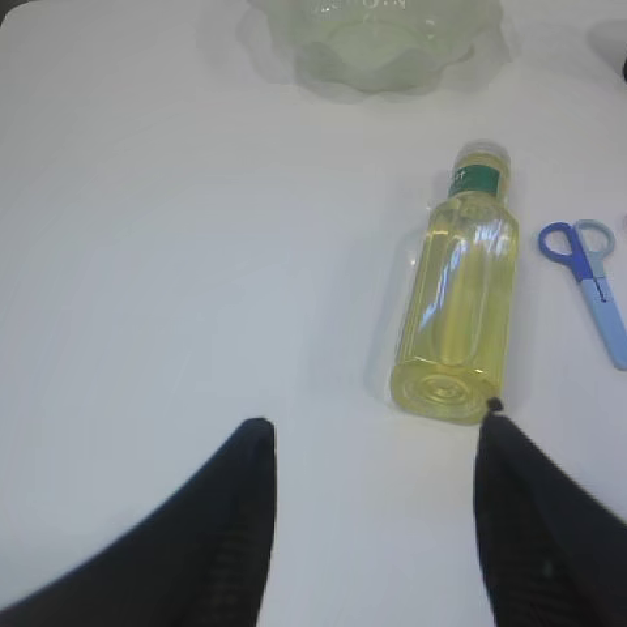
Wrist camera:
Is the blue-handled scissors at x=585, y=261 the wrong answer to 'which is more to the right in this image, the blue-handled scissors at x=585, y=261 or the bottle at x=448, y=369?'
no

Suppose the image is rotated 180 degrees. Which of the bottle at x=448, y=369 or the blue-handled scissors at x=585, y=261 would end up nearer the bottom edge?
the blue-handled scissors

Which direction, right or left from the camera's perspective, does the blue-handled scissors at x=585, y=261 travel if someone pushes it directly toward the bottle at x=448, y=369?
left

